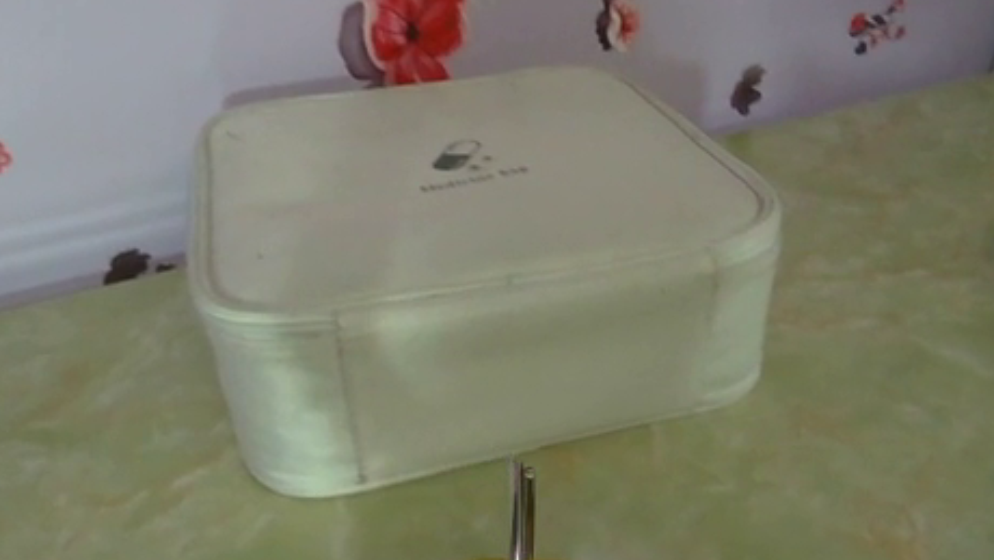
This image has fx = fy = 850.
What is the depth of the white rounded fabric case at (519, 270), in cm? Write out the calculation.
Actual size ≈ 23.6 cm
Edges: (199, 311), (776, 238)
Size in the image = sqrt((776 - 199)^2 + (311 - 238)^2) = 582 px
Distance from the camera = focal length * actual size / size in the image = 850 * 23.6 / 582 = 34.5 cm
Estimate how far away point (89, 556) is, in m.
0.333
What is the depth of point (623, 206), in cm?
37.6
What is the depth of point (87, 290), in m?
0.500
